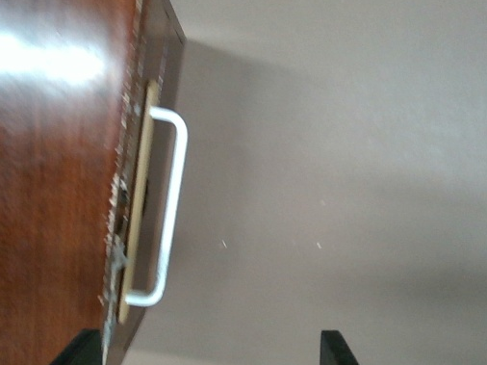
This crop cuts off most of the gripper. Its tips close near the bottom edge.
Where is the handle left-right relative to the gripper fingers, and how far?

left 7.3cm

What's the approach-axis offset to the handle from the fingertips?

approx. 14.8cm

